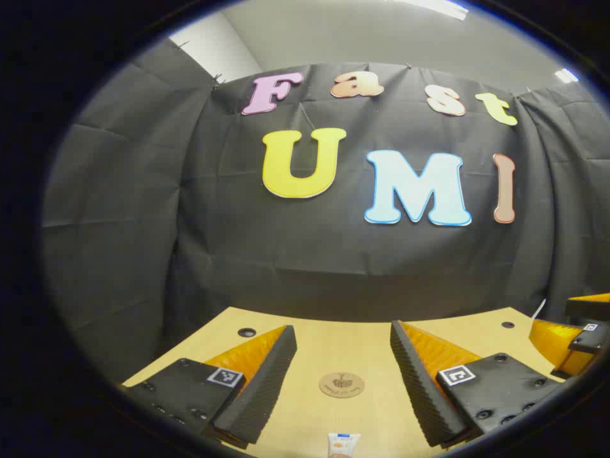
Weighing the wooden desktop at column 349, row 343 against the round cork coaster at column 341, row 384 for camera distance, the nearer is the round cork coaster.
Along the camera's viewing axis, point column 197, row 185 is 86 centimeters out.
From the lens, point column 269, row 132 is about 82 centimeters away.
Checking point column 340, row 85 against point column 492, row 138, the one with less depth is point column 492, row 138.
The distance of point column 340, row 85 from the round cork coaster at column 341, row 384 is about 129 centimeters.
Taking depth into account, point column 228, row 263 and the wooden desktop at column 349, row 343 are 58 centimeters apart.
